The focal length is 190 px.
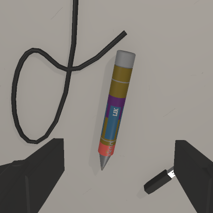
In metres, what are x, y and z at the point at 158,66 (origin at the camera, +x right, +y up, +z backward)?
(0.054, 0.041, -0.193)

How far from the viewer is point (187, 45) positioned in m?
0.184

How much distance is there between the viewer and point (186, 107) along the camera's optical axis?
20.5 cm

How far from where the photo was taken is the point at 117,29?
0.186 m

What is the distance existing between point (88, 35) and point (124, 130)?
11.1 cm

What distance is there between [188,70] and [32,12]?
0.537 ft

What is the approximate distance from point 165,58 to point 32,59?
136 millimetres

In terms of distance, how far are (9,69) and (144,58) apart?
14.2cm

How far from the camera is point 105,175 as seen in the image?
0.247m

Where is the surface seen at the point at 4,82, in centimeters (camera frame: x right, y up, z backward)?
(-10.9, 2.6, -21.6)

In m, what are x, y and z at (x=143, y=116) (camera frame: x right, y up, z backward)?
(0.043, -0.011, -0.214)

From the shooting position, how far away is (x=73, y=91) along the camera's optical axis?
0.212 m

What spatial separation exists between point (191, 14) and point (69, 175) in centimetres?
23.1

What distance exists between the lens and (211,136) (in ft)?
0.703

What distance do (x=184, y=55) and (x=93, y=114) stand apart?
4.54 inches

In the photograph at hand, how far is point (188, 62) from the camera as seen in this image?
18.9cm

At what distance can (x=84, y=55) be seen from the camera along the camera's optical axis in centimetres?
19.7

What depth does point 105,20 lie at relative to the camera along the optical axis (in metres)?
0.184
